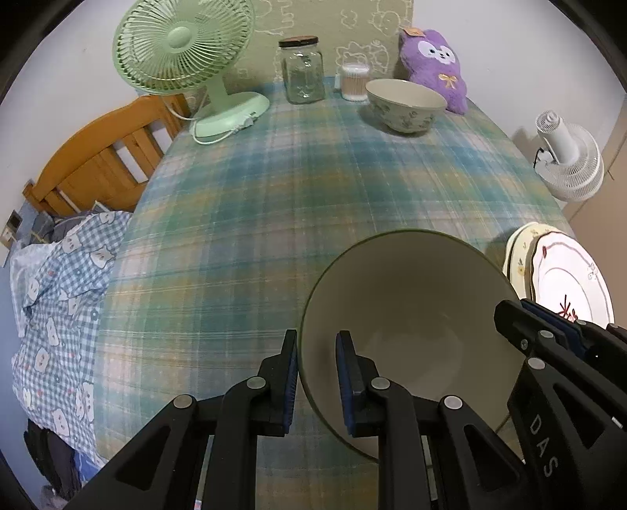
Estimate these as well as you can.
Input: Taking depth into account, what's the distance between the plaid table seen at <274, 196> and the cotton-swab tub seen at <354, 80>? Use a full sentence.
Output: From the plaid table seen at <274, 196> to the cotton-swab tub seen at <354, 80> it is 30.4 cm.
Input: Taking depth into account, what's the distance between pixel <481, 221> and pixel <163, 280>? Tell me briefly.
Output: From pixel <481, 221> to pixel <163, 280> it is 37.2 cm.
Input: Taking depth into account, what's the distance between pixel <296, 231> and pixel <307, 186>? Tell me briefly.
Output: From pixel <296, 231> to pixel <307, 186> it is 6.6 cm.
